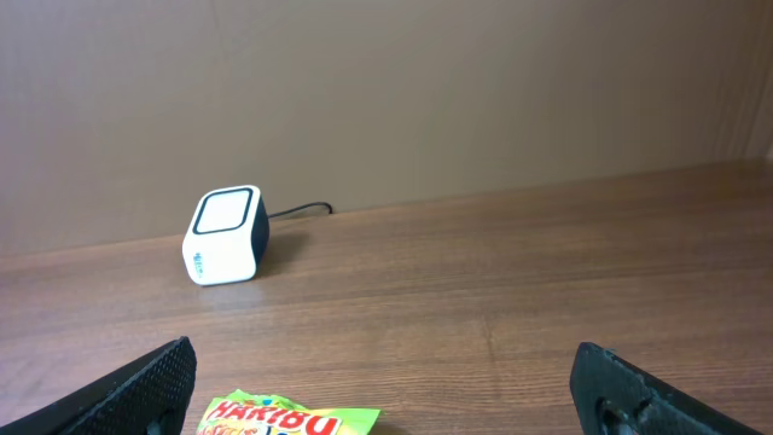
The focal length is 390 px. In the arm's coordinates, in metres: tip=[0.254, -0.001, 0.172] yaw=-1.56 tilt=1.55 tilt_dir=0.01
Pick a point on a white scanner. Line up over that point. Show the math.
White scanner: at (226, 236)
Spot straight below the gripper: below the image
Offset right in the image ≈ -0.217 m
Offset up in the image ≈ 0.353 m
Image right, in the arm's axes = (cos(yaw), sin(yaw)) = (cos(-1.56), sin(-1.56)) = (0.011, -1.000)
Image up, in the arm's axes = (-sin(yaw), cos(yaw)) = (1.000, 0.011)
Move = offset right · image right + offset up · image up = -0.217 · (0.011, -1.000) + 0.353 · (1.000, 0.011) = (0.351, 0.221) m
New position = tip + move = (0.254, -0.001) + (0.351, 0.221) = (0.605, 0.220) m
Distance to move = √(0.351² + 0.221²) = 0.415 m
Lined up to begin with (within 0.02 m)? 0.415 ≥ 0.02, so no
